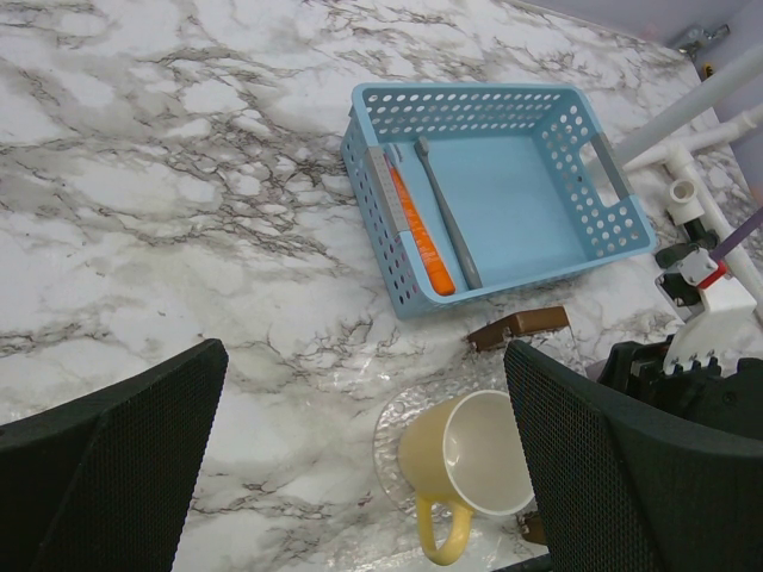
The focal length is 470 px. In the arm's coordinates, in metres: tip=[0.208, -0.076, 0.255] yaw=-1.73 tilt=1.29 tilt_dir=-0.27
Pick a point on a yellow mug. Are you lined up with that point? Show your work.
Yellow mug: at (459, 453)
Going straight down, the gripper lands at: (260, 431)
Offset right in the image ≈ 0.172 m
Offset up in the image ≈ -0.013 m
Image right, in the arm's axes = (cos(yaw), sin(yaw)) = (cos(-1.73), sin(-1.73)) = (-0.159, -0.987)
Image up, in the arm's axes = (-sin(yaw), cos(yaw)) = (0.987, -0.159)
Move = offset right * image right + offset up * image up = 0.172 * (-0.159, -0.987) + (-0.013) * (0.987, -0.159) = (-0.040, -0.168) m
Target = tip + move = (0.208, -0.076) + (-0.040, -0.168) = (0.168, -0.244) m
Length of the move = sqrt((-0.040)^2 + (-0.168)^2) = 0.173 m
Lined up (within 0.02 m)? 0.173 >= 0.02, so no
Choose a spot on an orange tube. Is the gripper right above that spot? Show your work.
Orange tube: at (438, 267)
Going straight down, the gripper lands at: (260, 431)
Offset right in the image ≈ 0.145 m
Offset up in the image ≈ 0.151 m
Image right, in the arm's axes = (cos(yaw), sin(yaw)) = (cos(-1.73), sin(-1.73)) = (-0.159, -0.987)
Image up, in the arm's axes = (-sin(yaw), cos(yaw)) = (0.987, -0.159)
Move = offset right * image right + offset up * image up = 0.145 * (-0.159, -0.987) + 0.151 * (0.987, -0.159) = (0.126, -0.167) m
Target = tip + move = (0.208, -0.076) + (0.126, -0.167) = (0.334, -0.243) m
Length of the move = sqrt(0.126^2 + (-0.167)^2) = 0.209 m
Lined up (within 0.02 m)? 0.209 >= 0.02, so no
